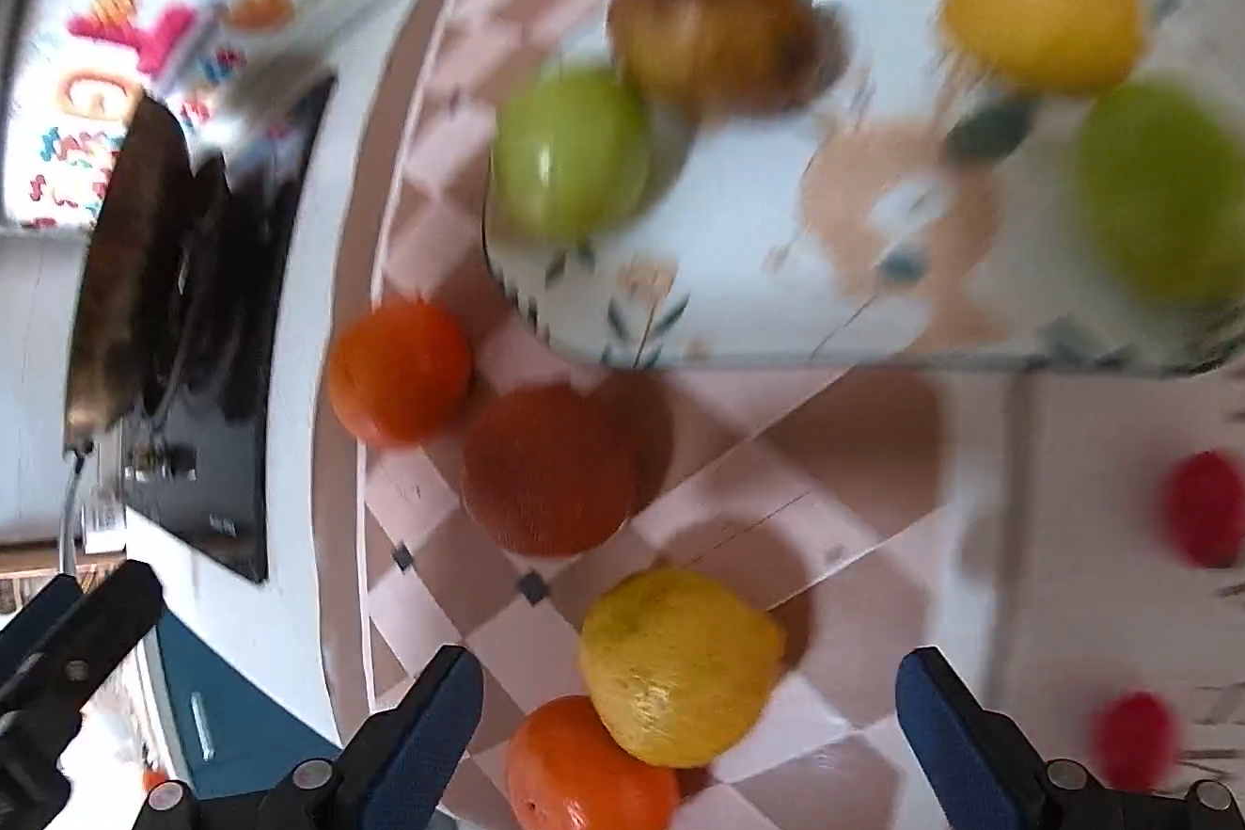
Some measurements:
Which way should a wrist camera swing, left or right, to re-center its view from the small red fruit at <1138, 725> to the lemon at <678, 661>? Left
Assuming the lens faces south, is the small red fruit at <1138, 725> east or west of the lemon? West
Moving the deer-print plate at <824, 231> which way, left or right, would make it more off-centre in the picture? Right
